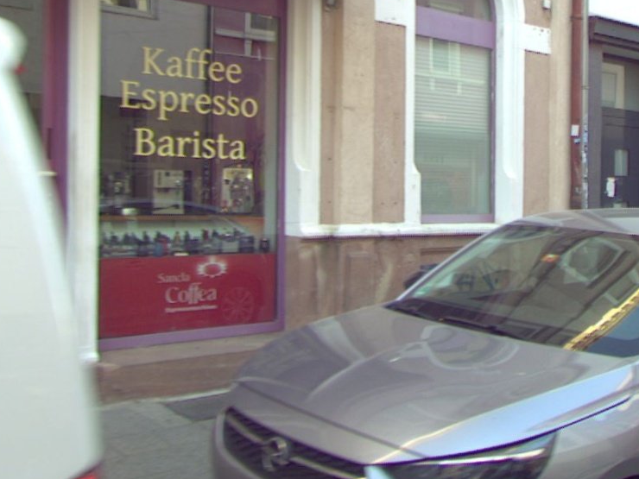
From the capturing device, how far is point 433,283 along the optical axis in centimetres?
408

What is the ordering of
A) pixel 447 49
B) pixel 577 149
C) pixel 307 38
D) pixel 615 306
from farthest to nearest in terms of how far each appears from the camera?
pixel 577 149 → pixel 447 49 → pixel 307 38 → pixel 615 306

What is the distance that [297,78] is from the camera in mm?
6640

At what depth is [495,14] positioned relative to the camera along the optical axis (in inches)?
320

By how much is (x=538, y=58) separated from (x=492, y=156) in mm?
1050

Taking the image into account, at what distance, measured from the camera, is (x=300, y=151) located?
6660 mm

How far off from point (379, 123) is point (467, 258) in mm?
3044

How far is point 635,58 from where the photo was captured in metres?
9.90

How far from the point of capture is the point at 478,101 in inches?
321

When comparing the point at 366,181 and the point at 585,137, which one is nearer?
the point at 366,181

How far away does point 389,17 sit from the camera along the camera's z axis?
7058 mm

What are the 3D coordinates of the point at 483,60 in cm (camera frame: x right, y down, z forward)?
(160, -167, 817)

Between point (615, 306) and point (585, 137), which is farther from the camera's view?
point (585, 137)

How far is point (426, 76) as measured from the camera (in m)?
7.67

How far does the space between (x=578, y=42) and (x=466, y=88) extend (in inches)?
52.1

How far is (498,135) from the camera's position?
8194 mm

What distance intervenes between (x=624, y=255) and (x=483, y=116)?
15.8 ft

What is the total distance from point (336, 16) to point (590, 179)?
3.45m

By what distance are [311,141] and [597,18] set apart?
3.78 meters

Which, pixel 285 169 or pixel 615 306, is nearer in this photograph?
pixel 615 306

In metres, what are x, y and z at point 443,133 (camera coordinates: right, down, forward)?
(1.15, -0.94, 7.80)

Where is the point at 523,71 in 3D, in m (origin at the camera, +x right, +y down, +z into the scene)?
(1.99, -1.57, 8.15)

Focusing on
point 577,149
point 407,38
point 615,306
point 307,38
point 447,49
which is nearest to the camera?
point 615,306
